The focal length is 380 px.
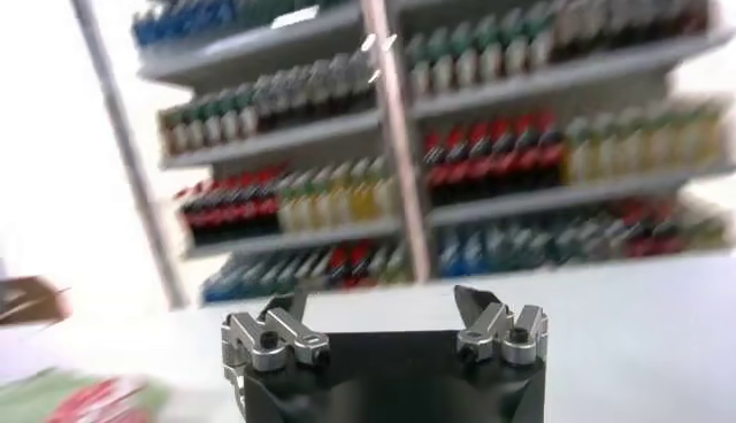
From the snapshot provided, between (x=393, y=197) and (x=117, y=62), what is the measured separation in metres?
1.78

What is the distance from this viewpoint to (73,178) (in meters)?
2.27

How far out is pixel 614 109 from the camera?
4.368 ft

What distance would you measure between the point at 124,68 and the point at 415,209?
1853 mm

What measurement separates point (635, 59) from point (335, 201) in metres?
0.99

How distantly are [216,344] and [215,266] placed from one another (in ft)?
5.63

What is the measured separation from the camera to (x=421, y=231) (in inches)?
47.55

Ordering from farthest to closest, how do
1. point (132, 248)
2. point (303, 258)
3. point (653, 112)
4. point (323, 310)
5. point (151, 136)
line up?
point (132, 248) > point (151, 136) > point (303, 258) > point (653, 112) > point (323, 310)

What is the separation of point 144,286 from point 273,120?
1677 millimetres

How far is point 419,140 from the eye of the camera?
1.30 meters

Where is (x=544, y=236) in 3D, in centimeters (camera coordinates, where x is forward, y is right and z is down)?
(126.1, 57.1, 6.7)

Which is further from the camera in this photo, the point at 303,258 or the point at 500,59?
the point at 303,258

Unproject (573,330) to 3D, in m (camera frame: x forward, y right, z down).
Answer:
(0.401, 0.212, 0.121)

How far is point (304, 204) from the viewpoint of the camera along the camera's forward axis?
1.36m

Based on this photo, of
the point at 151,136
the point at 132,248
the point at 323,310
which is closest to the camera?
the point at 323,310

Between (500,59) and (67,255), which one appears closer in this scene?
(500,59)

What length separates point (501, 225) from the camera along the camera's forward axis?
1.40m

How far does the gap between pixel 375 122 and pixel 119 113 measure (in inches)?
65.22

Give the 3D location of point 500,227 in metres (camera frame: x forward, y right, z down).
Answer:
(1.385, 0.467, 0.040)

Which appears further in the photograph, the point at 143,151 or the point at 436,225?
the point at 143,151

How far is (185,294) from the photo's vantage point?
232.9 centimetres

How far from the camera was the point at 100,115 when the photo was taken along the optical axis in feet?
6.95

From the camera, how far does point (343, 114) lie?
1.31 meters
